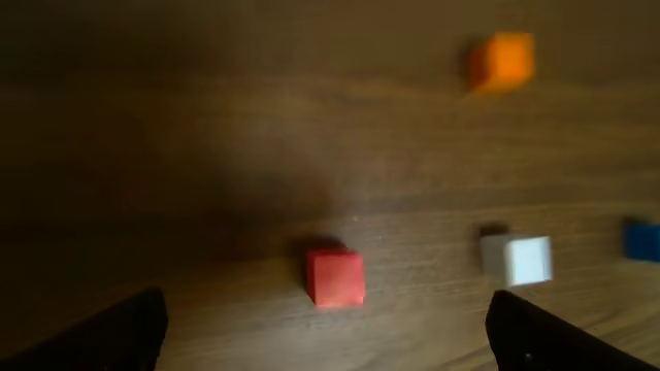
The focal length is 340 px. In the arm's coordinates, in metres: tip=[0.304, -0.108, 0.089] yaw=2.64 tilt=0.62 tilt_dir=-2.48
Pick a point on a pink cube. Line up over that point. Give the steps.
Pink cube: pixel (335, 277)
Spot straight below the gripper: (286, 263)
Gap right in the picture ≈ 0.023 m
Gap up in the picture ≈ -0.004 m
Picture right, in the arm's axes = (cos(yaw), sin(yaw)) = (cos(2.64), sin(2.64)) = (-0.877, 0.481)
Picture up, in the arm's axes = (-sin(yaw), cos(yaw)) = (-0.481, -0.877)
Move = gap right * picture right + gap up * picture up = 0.023 * (-0.877, 0.481) + (-0.004) * (-0.481, -0.877) = (-0.018, 0.015) m
New position = tip + move = (0.304, -0.108) + (-0.018, 0.015) = (0.286, -0.093) m
Length of the move = sqrt((-0.018)^2 + 0.015^2) = 0.023 m
Lined up already (within 0.02 m)? 0.023 >= 0.02, so no
